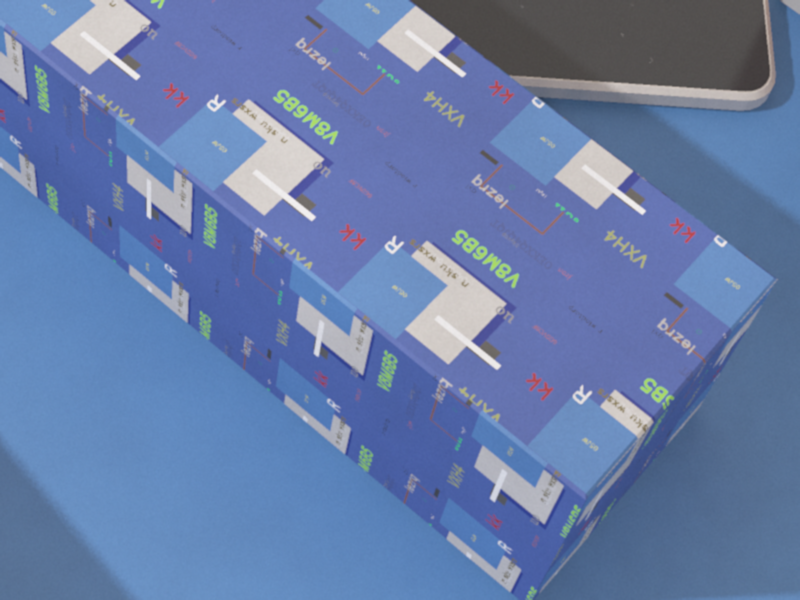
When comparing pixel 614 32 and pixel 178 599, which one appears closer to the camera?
pixel 178 599

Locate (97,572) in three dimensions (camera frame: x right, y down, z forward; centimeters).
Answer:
(-7.2, 6.5, 46.0)

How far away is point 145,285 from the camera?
0.49 metres

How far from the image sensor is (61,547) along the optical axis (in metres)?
0.46

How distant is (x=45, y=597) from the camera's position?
45.6cm

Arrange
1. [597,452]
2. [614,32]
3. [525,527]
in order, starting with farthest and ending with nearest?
1. [614,32]
2. [525,527]
3. [597,452]

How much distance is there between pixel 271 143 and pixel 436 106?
0.04 m

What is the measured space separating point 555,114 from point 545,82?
85 millimetres

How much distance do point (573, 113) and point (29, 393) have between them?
0.556 ft

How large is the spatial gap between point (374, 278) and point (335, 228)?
0.01 metres

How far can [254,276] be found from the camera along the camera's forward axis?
443 mm

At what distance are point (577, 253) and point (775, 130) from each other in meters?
0.13

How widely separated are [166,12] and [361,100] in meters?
0.05

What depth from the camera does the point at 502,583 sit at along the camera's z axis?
0.47 meters

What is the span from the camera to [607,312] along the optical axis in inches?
16.74

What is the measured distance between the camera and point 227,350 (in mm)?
486

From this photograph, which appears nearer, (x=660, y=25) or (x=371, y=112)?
(x=371, y=112)

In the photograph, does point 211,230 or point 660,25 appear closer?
point 211,230

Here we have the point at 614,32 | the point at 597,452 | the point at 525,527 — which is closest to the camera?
the point at 597,452

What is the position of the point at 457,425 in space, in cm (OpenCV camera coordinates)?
(1.3, 2.8, 42.3)

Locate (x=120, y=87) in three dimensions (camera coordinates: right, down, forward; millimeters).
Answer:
(-64, -48, 438)

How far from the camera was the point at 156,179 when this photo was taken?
44.3cm

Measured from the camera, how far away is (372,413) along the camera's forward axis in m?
0.45
